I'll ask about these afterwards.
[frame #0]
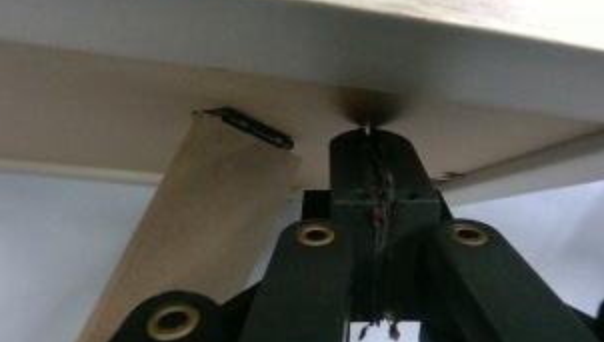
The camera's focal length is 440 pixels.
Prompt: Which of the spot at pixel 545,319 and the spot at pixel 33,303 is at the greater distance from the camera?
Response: The spot at pixel 33,303.

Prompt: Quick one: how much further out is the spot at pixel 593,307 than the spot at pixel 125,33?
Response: 0.170 m.

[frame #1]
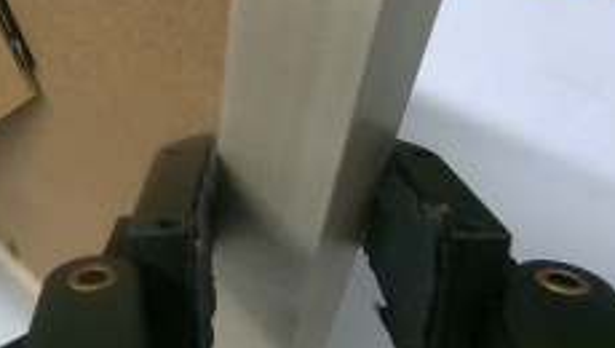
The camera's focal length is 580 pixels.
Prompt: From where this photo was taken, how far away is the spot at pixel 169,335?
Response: 0.074 m.

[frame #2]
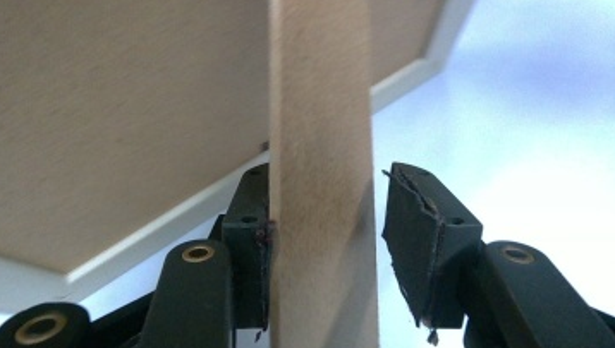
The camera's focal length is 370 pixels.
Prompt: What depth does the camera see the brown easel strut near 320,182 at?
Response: 0.083 m.

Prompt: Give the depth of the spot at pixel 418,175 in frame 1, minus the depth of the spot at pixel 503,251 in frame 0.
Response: 0.021 m.

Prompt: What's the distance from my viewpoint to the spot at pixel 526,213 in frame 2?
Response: 0.190 m.

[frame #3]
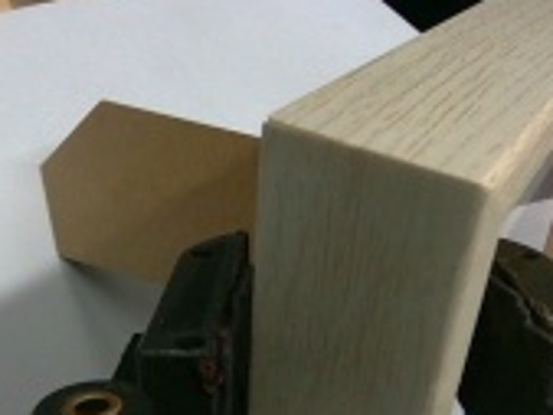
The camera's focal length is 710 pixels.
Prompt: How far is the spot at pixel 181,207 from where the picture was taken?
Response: 0.240 m.

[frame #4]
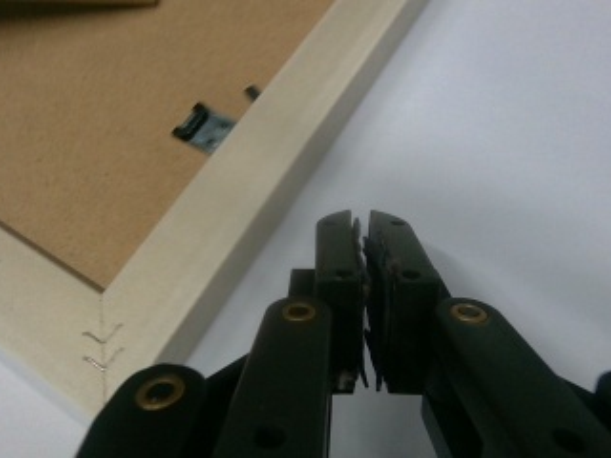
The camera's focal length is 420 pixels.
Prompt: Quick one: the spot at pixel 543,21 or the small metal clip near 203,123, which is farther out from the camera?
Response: The spot at pixel 543,21.

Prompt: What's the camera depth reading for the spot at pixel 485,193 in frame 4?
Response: 0.133 m.

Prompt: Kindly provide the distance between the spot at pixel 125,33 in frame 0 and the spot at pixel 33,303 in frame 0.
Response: 0.182 m.

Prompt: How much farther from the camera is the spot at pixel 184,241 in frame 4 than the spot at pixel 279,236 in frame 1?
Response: 0.022 m.

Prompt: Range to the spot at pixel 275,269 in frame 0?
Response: 0.067 m.

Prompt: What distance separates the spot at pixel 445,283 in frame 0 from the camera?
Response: 0.068 m.

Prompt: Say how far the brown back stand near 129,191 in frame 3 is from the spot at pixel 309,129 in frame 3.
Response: 0.190 m.

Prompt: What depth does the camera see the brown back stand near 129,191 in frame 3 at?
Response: 0.250 m.

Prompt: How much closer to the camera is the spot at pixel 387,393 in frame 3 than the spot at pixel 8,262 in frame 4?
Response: 0.043 m.

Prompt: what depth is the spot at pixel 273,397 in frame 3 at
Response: 0.079 m.

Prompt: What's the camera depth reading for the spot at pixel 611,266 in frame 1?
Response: 0.220 m.

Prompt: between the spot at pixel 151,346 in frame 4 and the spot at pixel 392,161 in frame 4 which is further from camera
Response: The spot at pixel 392,161 in frame 4.

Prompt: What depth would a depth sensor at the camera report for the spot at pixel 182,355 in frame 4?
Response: 0.109 m.

